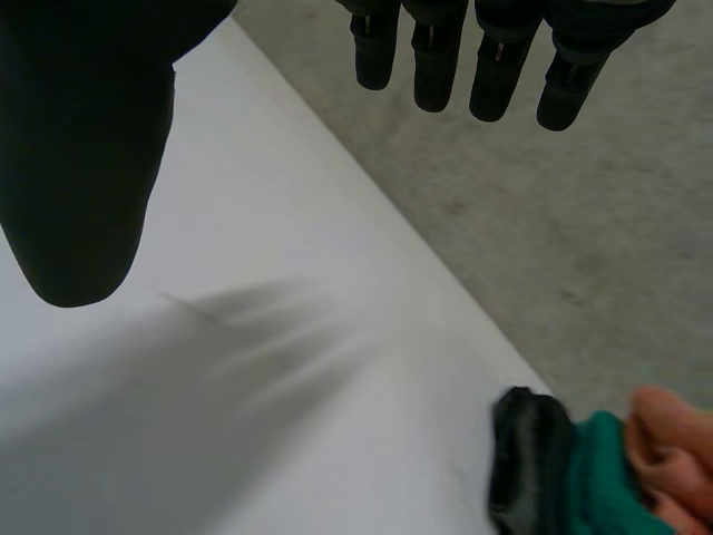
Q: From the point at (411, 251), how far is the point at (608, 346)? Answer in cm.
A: 30.6 cm
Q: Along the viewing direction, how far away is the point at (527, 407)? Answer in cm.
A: 37.7 cm
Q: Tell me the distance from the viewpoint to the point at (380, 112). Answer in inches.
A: 28.0 in
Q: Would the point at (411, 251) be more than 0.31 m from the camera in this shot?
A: Yes
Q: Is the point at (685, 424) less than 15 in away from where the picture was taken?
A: Yes
